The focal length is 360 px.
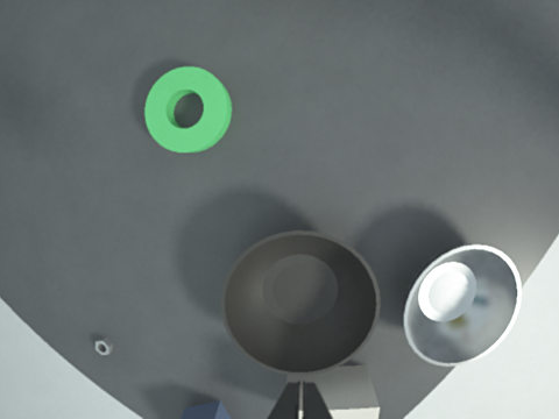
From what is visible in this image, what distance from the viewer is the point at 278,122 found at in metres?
0.292

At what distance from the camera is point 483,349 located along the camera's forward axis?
0.886 ft

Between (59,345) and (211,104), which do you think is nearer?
(211,104)

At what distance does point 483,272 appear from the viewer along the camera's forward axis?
0.952 ft

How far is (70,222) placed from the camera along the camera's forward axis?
314 mm

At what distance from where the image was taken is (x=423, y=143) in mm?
288

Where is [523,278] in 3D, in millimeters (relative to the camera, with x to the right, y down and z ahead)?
(242, 70, 301)

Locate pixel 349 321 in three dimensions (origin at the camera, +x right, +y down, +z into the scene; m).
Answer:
(0.059, 0.095, 0.293)

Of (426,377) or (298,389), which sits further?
(426,377)

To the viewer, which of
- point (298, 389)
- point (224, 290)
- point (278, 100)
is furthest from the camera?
point (278, 100)

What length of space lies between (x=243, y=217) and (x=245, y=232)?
0.51 inches

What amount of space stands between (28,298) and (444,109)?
1.516ft

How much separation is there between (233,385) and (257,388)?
24 millimetres

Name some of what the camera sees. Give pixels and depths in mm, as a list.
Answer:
- block [344,391]: 280 mm
- nut [105,343]: 322 mm
- bowl [301,303]: 309 mm

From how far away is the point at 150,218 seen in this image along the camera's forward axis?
1.013 ft

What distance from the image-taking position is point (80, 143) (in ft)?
0.992

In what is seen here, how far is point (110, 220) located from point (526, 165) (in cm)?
39.3

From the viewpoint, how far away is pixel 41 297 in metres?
0.328
